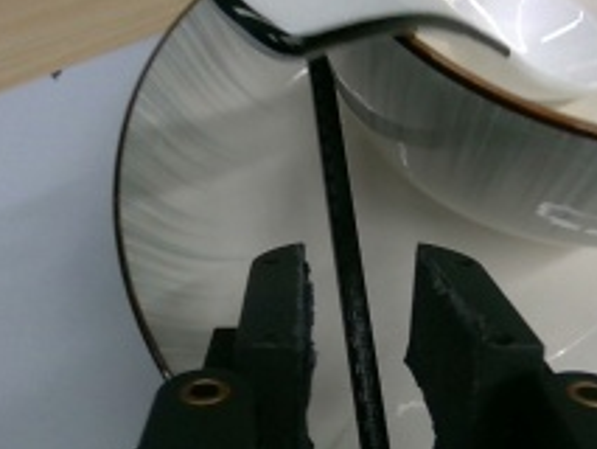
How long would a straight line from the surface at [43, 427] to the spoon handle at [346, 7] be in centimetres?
11.5
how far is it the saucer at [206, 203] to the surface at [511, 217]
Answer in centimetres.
7.1
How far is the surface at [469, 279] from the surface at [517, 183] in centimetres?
2.1
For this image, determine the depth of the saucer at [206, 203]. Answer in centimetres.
14.7
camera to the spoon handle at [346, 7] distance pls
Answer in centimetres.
7.4
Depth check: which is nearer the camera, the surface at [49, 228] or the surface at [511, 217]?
surface at [511, 217]
